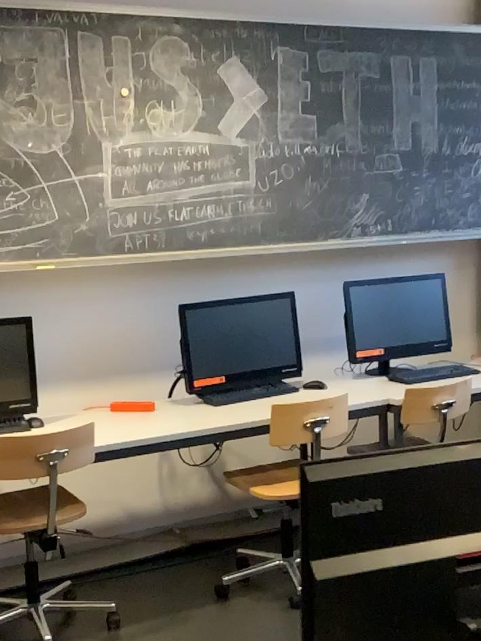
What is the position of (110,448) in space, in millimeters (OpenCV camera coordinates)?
(-492, 486, 4095)

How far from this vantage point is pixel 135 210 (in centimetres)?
465

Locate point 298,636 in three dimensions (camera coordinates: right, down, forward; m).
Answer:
(0.08, 0.45, 1.53)

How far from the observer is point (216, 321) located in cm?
472

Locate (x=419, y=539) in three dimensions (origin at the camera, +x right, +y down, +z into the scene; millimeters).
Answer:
(260, 318, 1544)

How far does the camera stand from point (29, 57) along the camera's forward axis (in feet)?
14.4

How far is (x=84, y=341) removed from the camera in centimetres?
485

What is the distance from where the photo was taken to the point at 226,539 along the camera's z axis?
16.1ft

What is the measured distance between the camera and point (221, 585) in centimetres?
445

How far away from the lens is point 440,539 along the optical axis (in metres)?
1.55

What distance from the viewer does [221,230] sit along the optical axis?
4.85m

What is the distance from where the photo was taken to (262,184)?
496 centimetres
